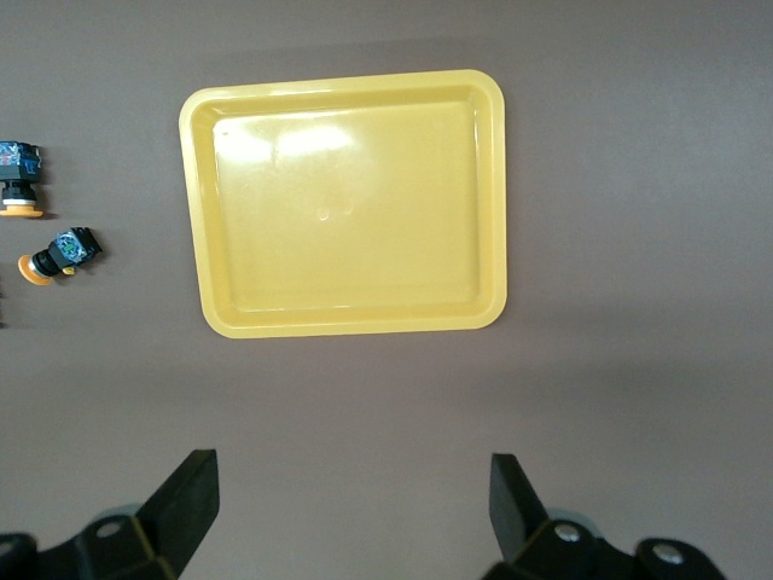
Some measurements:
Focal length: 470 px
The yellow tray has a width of 33.3 cm.
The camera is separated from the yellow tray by 51.6 cm.
